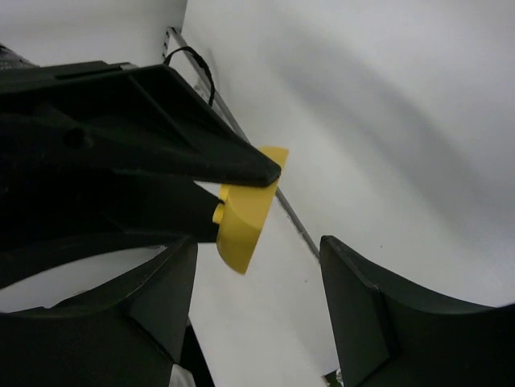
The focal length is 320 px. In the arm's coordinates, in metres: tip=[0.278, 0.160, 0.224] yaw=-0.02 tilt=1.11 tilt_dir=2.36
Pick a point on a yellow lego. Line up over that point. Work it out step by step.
Yellow lego: pixel (245, 219)
Where the gripper would land: (257, 243)
Gap right in the picture ≈ 0.015 m (as if seen from straight overhead; perspective puts the point's pixel left of the landing spot)
Gap up in the picture ≈ 0.017 m
Picture right, in the arm's axes = (cos(yaw), sin(yaw)) = (cos(-0.02), sin(-0.02)) = (1.000, -0.020)
Picture up, in the arm's axes = (-sin(yaw), cos(yaw)) = (0.020, 1.000)
Move = gap right · picture right + gap up · picture up = 0.015 · (1.000, -0.020) + 0.017 · (0.020, 1.000) = (0.015, 0.017) m
Target = tip + move = (0.278, 0.160) + (0.015, 0.017) = (0.293, 0.177) m
Length of the move = √(0.015² + 0.017²) = 0.023 m
Lined up to begin with (within 0.02 m)? 0.023 ≥ 0.02, so no
